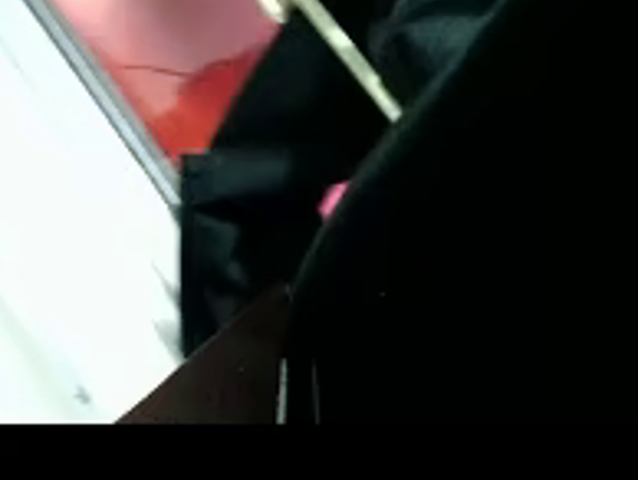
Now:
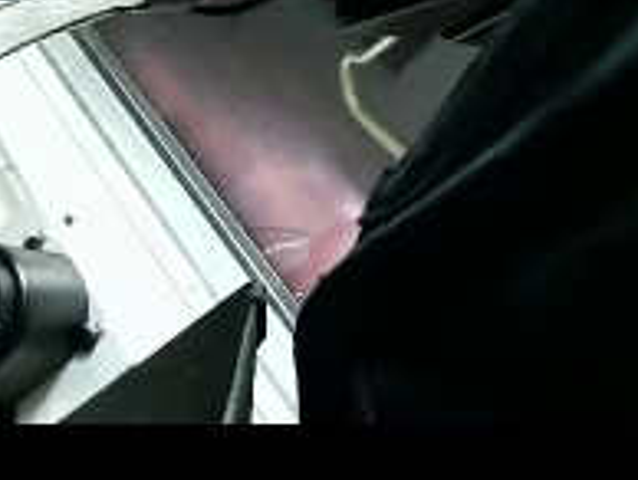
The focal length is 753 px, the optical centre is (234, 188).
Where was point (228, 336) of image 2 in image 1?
on the gripper
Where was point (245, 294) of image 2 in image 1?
on the gripper
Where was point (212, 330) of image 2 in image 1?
on the gripper
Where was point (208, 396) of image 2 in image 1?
on the gripper
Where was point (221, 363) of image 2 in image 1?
on the gripper
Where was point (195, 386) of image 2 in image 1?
on the gripper
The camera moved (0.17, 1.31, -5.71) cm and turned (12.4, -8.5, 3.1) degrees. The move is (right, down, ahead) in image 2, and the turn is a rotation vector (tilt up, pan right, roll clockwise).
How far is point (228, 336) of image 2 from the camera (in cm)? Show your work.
Same point in image 1: it moves with the camera, so can't triangulate
Depth by eye ~ 13.2 cm
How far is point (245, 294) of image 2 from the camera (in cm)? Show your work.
Same point in image 1: it moves with the camera, so can't triangulate
Depth by eye ~ 15.5 cm
